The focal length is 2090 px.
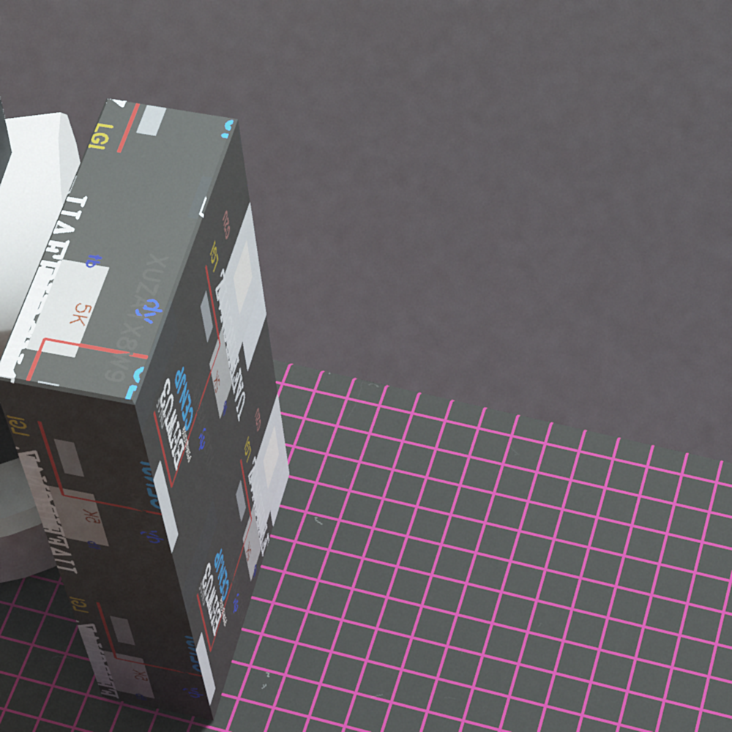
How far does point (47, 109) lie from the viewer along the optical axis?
3.818 feet

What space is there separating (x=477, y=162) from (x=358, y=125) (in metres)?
0.065

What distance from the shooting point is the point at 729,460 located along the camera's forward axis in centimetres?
125.2

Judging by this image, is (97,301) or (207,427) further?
(207,427)

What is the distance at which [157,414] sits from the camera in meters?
0.509

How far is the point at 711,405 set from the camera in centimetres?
121.0

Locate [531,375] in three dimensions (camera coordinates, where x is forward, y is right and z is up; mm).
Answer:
(1240, 98, -6)

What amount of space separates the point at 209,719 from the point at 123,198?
186mm

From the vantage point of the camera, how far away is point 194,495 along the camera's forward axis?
559 mm

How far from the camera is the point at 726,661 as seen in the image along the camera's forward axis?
63.7cm

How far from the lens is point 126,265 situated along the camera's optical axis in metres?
0.509

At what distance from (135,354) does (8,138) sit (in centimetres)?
11.3

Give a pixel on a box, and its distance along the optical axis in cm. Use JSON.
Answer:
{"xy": [151, 403], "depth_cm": 50.2}

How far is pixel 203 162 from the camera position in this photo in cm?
52.6

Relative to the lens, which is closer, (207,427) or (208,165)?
(208,165)

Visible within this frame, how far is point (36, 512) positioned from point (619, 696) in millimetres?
186

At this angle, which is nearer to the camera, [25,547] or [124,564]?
[124,564]

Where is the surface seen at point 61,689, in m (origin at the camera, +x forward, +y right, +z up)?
(0.642, -0.093, -0.099)
